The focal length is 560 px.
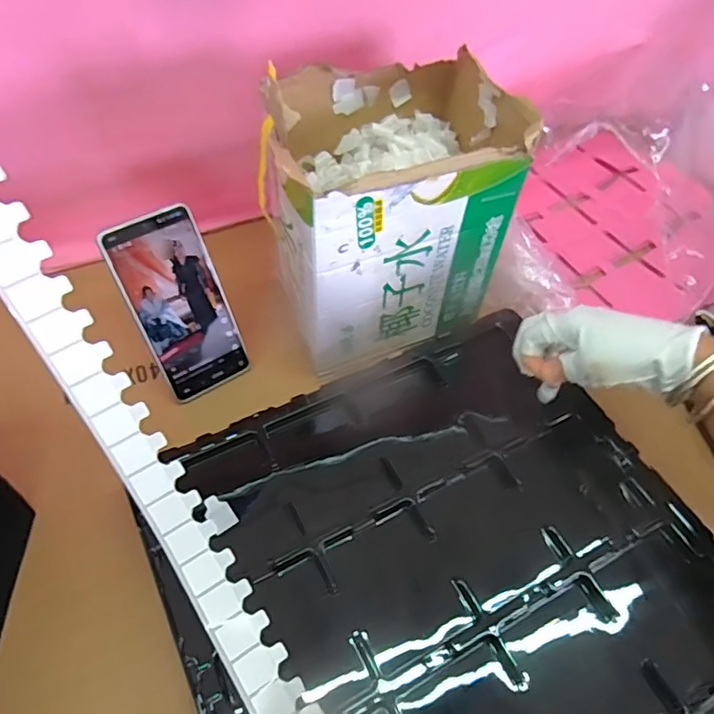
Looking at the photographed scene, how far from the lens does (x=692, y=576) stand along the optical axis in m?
0.404

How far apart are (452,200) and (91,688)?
446 millimetres

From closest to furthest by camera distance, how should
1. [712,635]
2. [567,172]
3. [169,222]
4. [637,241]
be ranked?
1. [712,635]
2. [169,222]
3. [637,241]
4. [567,172]

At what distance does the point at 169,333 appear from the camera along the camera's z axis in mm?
488

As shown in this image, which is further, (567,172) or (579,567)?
(567,172)

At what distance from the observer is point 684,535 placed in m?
0.418

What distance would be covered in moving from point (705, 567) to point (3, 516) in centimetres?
51.5

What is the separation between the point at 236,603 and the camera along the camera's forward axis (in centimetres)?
32.4

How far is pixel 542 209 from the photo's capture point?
2.268 feet

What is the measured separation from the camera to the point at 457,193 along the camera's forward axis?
425mm

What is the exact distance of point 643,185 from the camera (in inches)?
27.44

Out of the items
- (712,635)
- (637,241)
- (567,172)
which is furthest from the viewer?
(567,172)

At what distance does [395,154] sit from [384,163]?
0.012 m

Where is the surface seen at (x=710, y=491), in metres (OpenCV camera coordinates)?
(0.309, 0.118, 0.489)

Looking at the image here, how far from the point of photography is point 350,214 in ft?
1.302

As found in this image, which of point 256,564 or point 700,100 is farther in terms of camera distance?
point 700,100

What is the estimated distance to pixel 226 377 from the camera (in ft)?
1.740

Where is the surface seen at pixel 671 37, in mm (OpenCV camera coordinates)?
(394, -399, 700)

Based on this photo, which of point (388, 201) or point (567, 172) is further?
point (567, 172)

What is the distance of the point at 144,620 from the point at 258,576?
0.118m

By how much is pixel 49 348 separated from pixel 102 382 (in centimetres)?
3.2

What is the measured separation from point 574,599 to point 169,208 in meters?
0.433

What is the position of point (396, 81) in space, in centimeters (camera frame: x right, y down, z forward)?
(3.4, -23.9, 48.5)
